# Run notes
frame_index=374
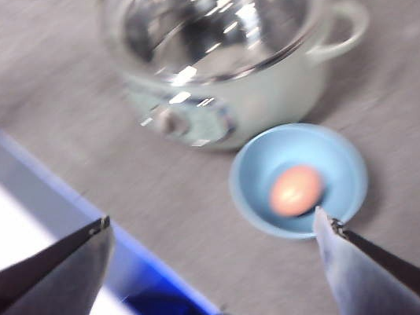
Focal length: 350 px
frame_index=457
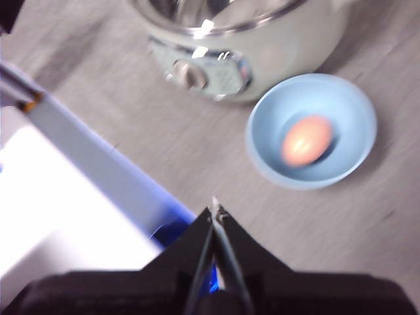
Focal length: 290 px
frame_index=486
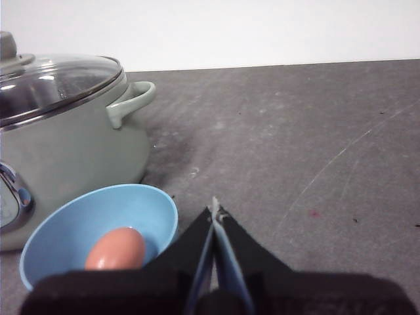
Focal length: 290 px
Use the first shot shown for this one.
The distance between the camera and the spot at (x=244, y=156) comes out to 14.2 in.
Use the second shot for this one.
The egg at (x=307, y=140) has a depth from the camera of 12.4 in.
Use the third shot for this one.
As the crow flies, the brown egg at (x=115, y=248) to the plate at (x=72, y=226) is 2.2 in.
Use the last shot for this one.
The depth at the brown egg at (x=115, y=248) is 9.6 in.
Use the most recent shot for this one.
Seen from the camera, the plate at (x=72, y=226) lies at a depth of 10.6 in.
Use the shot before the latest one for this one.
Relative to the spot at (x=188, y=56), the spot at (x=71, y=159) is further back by 5.4 in.
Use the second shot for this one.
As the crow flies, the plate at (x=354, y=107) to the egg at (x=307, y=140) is 2.2 in.
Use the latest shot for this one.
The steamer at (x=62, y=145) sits 10.3 in from the camera.
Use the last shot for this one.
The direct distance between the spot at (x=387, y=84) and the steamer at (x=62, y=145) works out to 21.6 in.
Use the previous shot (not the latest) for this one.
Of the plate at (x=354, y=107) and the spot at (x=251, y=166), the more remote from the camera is the spot at (x=251, y=166).
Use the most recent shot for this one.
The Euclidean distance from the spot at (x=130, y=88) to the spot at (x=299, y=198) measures 8.7 in.
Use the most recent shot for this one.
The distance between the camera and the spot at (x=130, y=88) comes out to 12.9 in.
